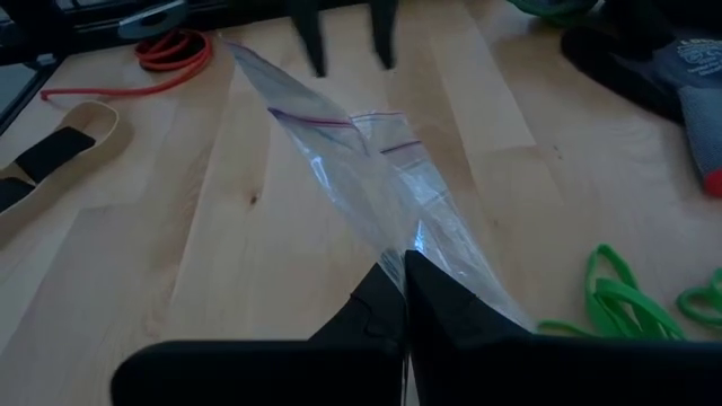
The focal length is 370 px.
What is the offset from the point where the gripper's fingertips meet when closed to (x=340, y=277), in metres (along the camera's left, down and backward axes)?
(0.023, 0.019, -0.077)

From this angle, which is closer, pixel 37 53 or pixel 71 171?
pixel 71 171

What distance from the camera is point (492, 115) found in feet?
0.80

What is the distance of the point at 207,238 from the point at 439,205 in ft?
0.45

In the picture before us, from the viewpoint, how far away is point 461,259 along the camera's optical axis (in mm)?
178

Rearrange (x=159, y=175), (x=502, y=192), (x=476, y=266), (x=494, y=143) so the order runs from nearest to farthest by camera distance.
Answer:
(x=476, y=266) → (x=502, y=192) → (x=494, y=143) → (x=159, y=175)

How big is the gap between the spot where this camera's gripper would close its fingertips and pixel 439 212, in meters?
0.10

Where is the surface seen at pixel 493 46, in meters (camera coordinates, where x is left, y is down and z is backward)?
(-0.103, -0.127, -0.294)

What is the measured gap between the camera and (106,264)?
0.698 ft

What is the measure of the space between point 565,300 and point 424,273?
11.3 centimetres

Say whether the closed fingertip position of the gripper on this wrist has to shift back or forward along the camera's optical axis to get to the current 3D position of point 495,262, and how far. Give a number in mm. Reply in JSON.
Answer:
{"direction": "forward", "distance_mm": 71}

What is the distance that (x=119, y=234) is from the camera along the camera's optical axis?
0.23 metres

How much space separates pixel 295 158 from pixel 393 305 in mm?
189

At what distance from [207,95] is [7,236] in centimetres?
16.7

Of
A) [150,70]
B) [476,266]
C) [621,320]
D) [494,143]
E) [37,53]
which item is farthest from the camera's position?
[37,53]

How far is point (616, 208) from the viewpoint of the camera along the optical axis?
0.621 feet

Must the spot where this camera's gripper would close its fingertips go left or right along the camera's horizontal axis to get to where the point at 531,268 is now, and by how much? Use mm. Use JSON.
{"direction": "right", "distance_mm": 70}

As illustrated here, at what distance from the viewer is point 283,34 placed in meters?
0.35

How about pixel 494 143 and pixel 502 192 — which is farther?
pixel 494 143

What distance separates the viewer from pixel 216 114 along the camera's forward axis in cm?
28.9

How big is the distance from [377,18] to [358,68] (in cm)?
21.0

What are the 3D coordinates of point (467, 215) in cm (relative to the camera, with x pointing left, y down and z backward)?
(-5.6, 0.6, -19.9)

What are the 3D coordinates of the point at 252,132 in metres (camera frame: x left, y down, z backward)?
(0.083, -0.053, -0.268)

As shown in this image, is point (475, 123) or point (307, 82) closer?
point (475, 123)

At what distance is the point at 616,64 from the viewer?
9.61 inches

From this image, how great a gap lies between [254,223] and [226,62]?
0.20 meters

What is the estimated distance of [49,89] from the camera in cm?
35.3
